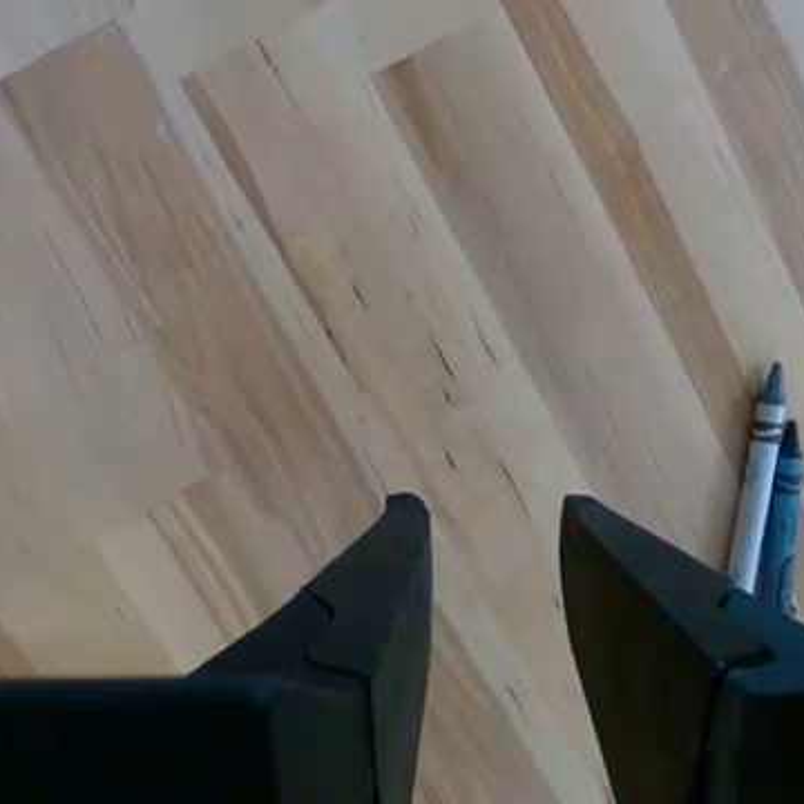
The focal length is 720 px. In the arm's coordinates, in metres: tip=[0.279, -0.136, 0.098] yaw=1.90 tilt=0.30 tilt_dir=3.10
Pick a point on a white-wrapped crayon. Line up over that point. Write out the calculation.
White-wrapped crayon: at (755, 483)
Spot straight below the gripper: (435, 434)
Error right in the picture ≈ 0.100 m
Error up in the picture ≈ -0.016 m
Picture right, in the arm's axes = (cos(yaw), sin(yaw)) = (cos(1.90), sin(1.90)) = (-0.323, 0.946)
Picture up, in the arm's axes = (-sin(yaw), cos(yaw)) = (-0.946, -0.323)
Move = error right × picture right + error up × picture up = 0.100 × (-0.323, 0.946) + (-0.016) × (-0.946, -0.323) = (-0.017, 0.100) m
Target = tip + move = (0.279, -0.136) + (-0.017, 0.100) = (0.262, -0.036) m
Length of the move = √((-0.017)² + 0.100²) = 0.101 m
Lined up to begin with (within 0.02 m)? 0.101 ≥ 0.02, so no
